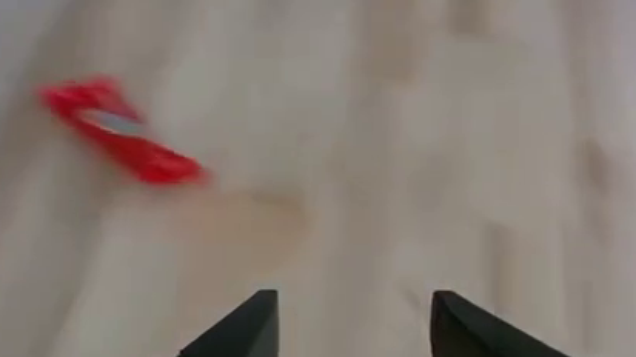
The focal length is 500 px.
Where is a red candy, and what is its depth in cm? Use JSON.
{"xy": [87, 103], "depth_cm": 23.5}
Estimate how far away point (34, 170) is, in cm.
23.6
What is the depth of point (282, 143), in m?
0.255
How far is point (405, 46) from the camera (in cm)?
29.1
